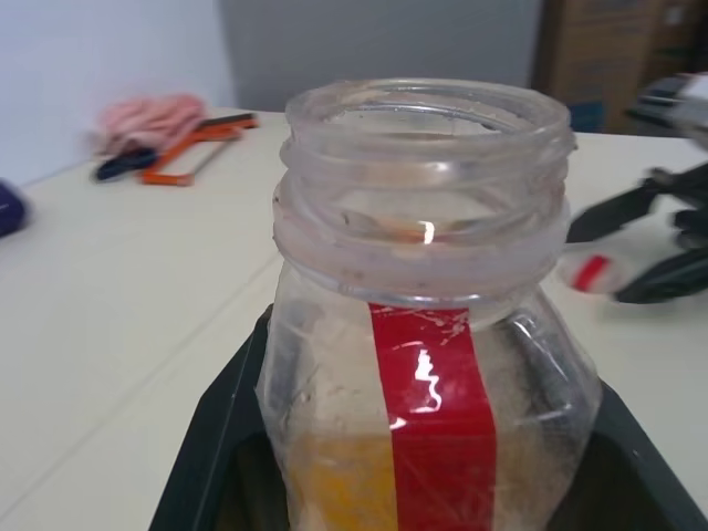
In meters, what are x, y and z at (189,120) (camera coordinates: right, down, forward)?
(-0.247, -0.223, 0.650)

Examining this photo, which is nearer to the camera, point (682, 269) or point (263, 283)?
point (682, 269)

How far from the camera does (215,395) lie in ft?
0.222

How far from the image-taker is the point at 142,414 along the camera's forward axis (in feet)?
0.802

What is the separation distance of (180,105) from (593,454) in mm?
711

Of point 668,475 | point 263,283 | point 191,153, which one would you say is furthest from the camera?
point 191,153

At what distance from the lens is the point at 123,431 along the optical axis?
0.235 meters

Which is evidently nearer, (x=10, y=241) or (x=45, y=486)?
(x=45, y=486)

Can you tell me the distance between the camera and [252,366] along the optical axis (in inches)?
2.79

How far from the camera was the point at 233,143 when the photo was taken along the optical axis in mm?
633

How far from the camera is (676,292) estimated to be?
0.806 ft

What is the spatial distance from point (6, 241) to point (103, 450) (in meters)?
0.306

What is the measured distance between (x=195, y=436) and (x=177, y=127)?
2.145 ft

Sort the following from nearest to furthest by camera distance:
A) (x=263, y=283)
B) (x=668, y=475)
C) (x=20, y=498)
1. (x=668, y=475)
2. (x=20, y=498)
3. (x=263, y=283)

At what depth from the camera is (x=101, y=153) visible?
59.3 cm

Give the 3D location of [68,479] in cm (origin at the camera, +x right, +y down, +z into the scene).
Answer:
(-14.1, 10.4, 21.3)

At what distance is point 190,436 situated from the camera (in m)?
0.063

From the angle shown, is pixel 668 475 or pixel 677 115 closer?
pixel 668 475

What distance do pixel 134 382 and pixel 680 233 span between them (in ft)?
1.163

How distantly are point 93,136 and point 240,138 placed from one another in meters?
0.195

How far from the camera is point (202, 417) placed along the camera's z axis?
65 millimetres

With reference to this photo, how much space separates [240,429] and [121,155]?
0.609m

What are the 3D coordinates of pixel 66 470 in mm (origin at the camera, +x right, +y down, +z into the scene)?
(-145, 102, 217)
